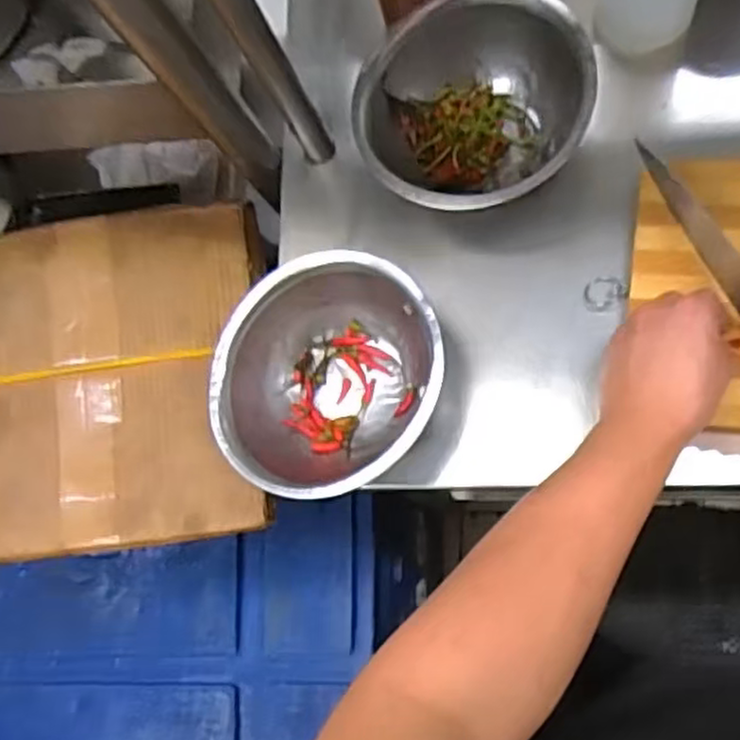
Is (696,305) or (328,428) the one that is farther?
(328,428)

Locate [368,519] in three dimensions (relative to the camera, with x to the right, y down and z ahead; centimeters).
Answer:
(0.0, 18.2, 85.7)

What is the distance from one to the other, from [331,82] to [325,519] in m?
0.469

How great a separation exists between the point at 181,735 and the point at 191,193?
2.095 ft

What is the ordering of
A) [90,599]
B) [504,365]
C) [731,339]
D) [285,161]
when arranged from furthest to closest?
[90,599]
[285,161]
[504,365]
[731,339]

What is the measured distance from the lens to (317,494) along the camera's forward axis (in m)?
0.506

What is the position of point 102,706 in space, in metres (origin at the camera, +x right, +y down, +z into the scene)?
(-0.330, 0.421, 0.894)

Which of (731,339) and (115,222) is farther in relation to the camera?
(115,222)

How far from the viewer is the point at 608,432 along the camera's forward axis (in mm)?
422

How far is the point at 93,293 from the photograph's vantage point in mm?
702

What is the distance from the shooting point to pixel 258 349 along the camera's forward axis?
57.4 cm

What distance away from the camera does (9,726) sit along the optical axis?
3.030 ft

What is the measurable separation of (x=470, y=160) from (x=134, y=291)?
31.5cm

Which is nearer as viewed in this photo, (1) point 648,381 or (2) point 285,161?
(1) point 648,381

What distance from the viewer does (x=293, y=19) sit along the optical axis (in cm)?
69.7

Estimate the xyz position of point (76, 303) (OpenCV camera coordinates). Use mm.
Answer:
(-259, -54, 709)

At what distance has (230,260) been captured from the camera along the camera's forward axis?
685 mm

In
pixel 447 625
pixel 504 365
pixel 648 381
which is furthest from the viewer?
pixel 504 365

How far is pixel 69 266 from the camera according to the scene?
2.348ft

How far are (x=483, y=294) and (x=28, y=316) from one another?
0.418 m

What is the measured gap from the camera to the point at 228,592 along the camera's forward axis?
879mm

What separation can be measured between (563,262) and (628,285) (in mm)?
59

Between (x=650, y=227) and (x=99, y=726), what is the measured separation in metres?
0.854
